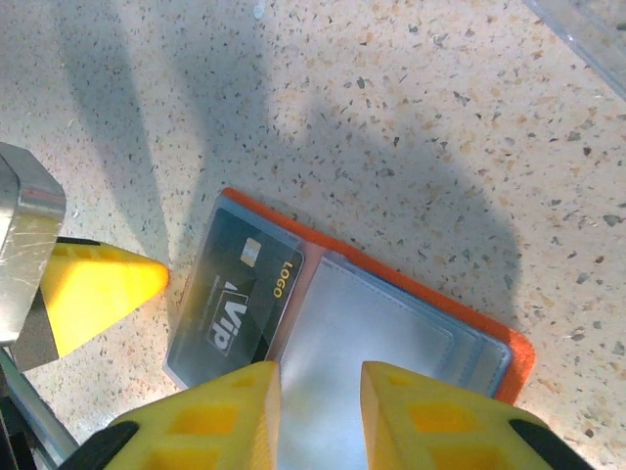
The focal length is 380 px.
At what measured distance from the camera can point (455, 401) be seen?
0.070m

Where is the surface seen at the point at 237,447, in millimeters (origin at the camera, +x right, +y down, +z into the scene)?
(-12, 32, 57)

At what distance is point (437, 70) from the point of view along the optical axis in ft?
0.446

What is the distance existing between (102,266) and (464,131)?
0.166 metres

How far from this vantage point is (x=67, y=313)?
177 mm

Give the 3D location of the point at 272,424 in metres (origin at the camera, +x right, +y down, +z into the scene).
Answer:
(-0.009, 0.040, 0.083)

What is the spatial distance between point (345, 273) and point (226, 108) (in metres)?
0.109

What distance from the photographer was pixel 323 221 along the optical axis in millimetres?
159

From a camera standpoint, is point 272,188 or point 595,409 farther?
point 272,188

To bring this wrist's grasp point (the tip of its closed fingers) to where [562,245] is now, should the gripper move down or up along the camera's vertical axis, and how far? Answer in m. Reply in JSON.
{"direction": "up", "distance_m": 0.033}

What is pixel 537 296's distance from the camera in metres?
0.117

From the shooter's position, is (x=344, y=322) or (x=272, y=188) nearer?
(x=344, y=322)

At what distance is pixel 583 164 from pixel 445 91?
0.050m

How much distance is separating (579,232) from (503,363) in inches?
1.76

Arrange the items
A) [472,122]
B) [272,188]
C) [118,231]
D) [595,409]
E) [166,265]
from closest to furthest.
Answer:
[595,409]
[472,122]
[272,188]
[166,265]
[118,231]

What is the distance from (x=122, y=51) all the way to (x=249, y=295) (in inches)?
7.56

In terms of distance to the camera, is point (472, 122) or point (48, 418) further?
point (48, 418)

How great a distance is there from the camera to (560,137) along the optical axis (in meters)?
0.115

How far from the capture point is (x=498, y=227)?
0.124 m

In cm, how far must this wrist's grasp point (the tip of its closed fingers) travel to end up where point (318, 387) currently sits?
5.5

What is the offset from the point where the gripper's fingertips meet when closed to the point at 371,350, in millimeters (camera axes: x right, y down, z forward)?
(18, 4, 41)

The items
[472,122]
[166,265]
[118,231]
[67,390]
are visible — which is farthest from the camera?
[67,390]

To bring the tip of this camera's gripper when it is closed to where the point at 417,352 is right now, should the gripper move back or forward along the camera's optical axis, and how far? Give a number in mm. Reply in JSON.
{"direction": "forward", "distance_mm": 33}

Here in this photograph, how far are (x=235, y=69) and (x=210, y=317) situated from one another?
0.122 m

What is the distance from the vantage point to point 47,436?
27.4cm

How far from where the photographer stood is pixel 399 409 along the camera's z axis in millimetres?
67

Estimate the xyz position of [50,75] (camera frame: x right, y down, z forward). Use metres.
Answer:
(-0.207, -0.128, 0.298)
